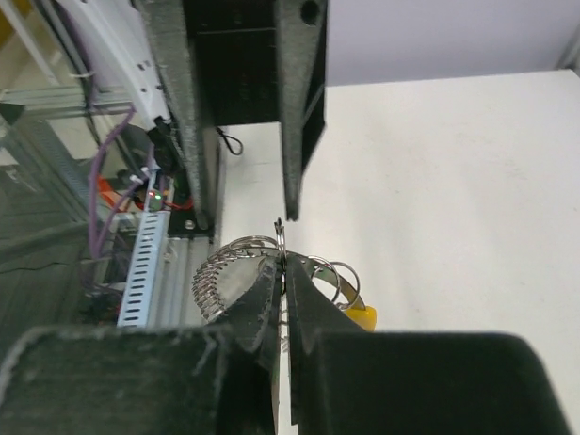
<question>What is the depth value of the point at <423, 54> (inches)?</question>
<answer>I'd say 30 in.</answer>
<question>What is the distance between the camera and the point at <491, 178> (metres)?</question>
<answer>It's 0.58 m away.</answer>
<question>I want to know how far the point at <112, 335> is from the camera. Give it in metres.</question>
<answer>Roughly 0.03 m.</answer>
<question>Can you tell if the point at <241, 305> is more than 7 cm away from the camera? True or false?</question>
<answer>true</answer>
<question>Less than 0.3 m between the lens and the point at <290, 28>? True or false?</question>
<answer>true</answer>
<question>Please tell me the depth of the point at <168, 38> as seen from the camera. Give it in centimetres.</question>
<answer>14 cm or so.</answer>
